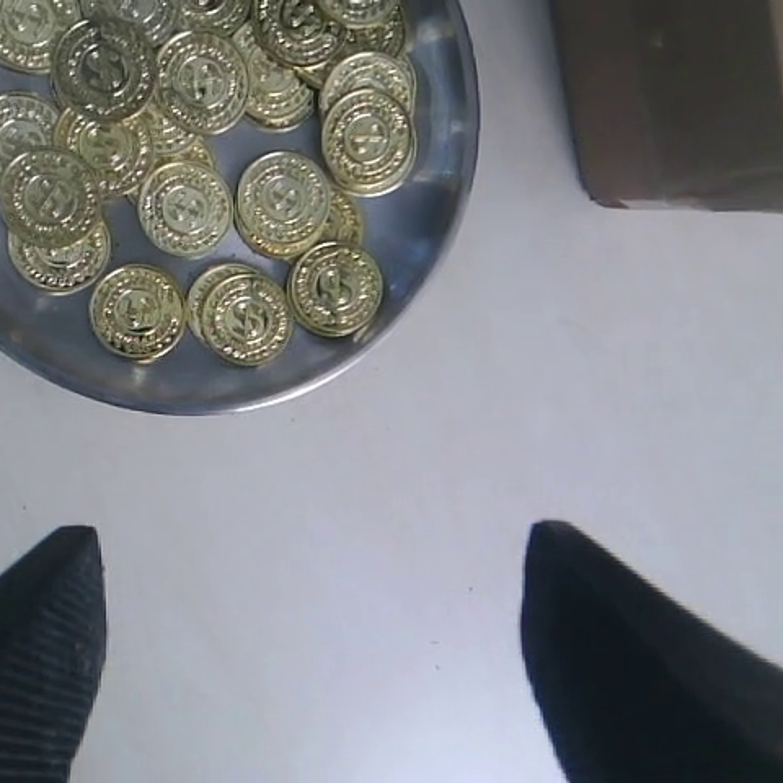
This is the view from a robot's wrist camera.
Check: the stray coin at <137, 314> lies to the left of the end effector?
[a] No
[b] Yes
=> b
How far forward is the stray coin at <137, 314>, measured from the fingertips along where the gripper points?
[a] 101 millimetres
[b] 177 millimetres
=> b
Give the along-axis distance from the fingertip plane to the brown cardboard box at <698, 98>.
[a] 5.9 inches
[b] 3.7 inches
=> a
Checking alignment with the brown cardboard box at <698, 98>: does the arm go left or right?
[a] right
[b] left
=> a
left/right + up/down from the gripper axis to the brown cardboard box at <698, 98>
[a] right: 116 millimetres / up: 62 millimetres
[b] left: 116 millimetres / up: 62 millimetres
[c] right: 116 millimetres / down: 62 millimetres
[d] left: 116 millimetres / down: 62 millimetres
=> a
